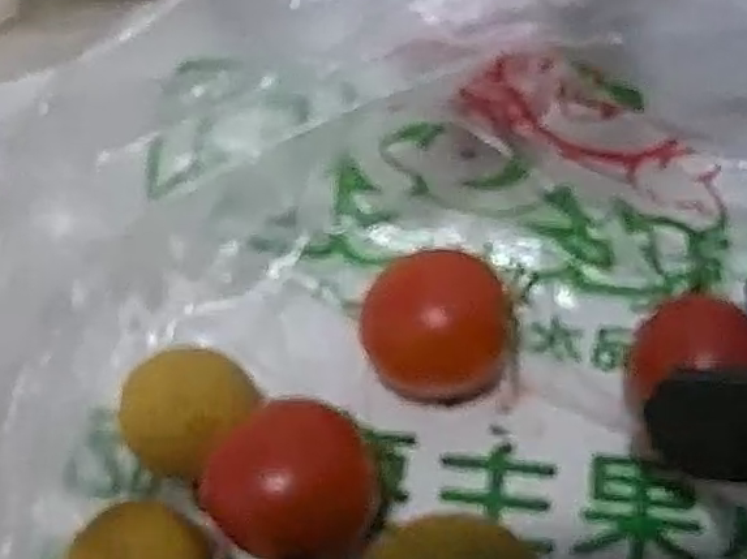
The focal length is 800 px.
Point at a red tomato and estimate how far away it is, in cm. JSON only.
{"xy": [284, 489], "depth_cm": 11.6}
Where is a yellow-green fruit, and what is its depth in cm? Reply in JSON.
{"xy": [184, 395], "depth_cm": 13.1}
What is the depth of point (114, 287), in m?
0.152
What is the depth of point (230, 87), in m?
0.159
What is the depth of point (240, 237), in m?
0.164
